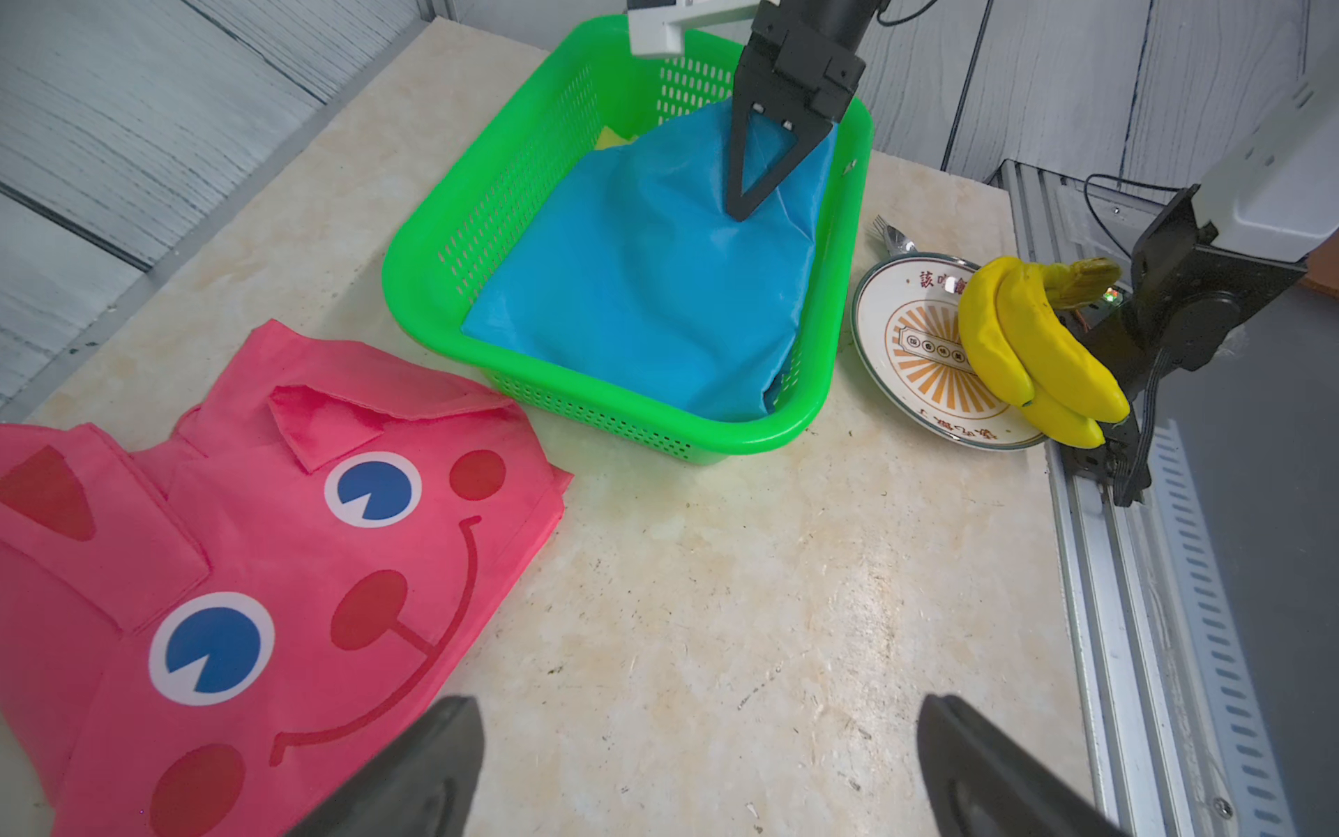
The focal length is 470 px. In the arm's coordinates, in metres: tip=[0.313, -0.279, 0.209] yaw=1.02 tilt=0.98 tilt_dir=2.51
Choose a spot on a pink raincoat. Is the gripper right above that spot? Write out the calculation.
Pink raincoat: at (253, 566)
Where the gripper would land: (642, 713)
Error right in the image: about -0.216 m
Error up in the image: about 0.065 m
Image right, in the arm's axes = (cos(yaw), sin(yaw)) = (cos(1.02), sin(1.02)) = (0.523, 0.852)
Image up, in the arm's axes = (-sin(yaw), cos(yaw)) = (-0.852, 0.523)
Move = error right * image right + error up * image up = -0.216 * (0.523, 0.852) + 0.065 * (-0.852, 0.523) = (-0.168, -0.150) m
New position = tip + move = (0.313, -0.279) + (-0.168, -0.150) = (0.145, -0.429) m
Length of the move = sqrt((-0.168)^2 + (-0.150)^2) = 0.225 m
Lined up (within 0.02 m)? 0.225 >= 0.02, so no
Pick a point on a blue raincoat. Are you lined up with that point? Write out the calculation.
Blue raincoat: at (653, 290)
Where the gripper would land: (642, 713)
Error right in the image: about -0.005 m, ignoring height (the point only appears right of the landing spot because of the viewpoint)
Error up in the image: about 0.236 m
Image right, in the arm's axes = (cos(yaw), sin(yaw)) = (cos(1.02), sin(1.02)) = (0.523, 0.852)
Image up, in the arm's axes = (-sin(yaw), cos(yaw)) = (-0.852, 0.523)
Move = error right * image right + error up * image up = -0.005 * (0.523, 0.852) + 0.236 * (-0.852, 0.523) = (-0.204, 0.119) m
New position = tip + move = (0.313, -0.279) + (-0.204, 0.119) = (0.109, -0.160) m
Length of the move = sqrt((-0.204)^2 + 0.119^2) = 0.236 m
Lined up (within 0.02 m)? 0.236 >= 0.02, so no
